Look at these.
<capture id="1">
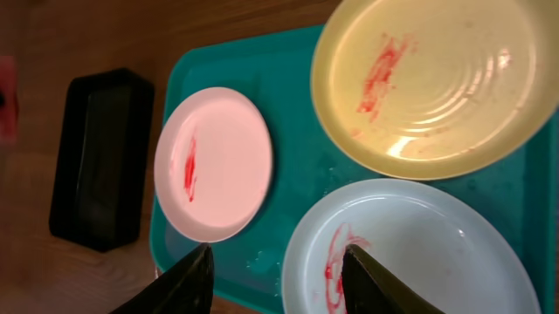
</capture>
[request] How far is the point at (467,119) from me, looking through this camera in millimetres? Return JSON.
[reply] {"value_mm": 224}
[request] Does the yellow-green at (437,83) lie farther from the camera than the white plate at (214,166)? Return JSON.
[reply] {"value": false}
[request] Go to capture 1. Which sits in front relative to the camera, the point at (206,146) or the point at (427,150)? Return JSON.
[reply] {"value": "point at (427,150)"}
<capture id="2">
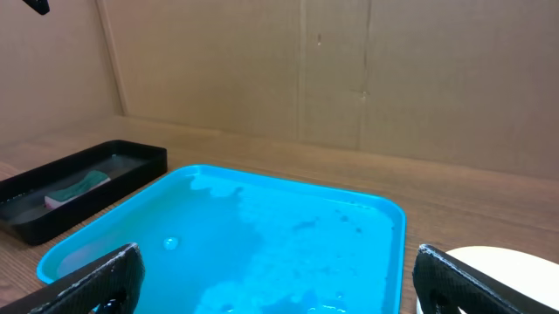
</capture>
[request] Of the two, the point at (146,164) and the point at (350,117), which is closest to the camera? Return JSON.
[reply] {"value": "point at (146,164)"}
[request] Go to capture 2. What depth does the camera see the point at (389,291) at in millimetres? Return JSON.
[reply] {"value_mm": 295}
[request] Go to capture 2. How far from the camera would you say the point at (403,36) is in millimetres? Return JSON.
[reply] {"value_mm": 523}
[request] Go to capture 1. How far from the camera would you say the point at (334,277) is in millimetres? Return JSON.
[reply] {"value_mm": 259}
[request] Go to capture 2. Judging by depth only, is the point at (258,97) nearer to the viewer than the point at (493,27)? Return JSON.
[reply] {"value": false}
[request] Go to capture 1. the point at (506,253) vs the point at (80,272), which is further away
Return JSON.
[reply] {"value": "point at (80,272)"}
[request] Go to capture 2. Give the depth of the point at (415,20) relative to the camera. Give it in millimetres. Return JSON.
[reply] {"value_mm": 507}
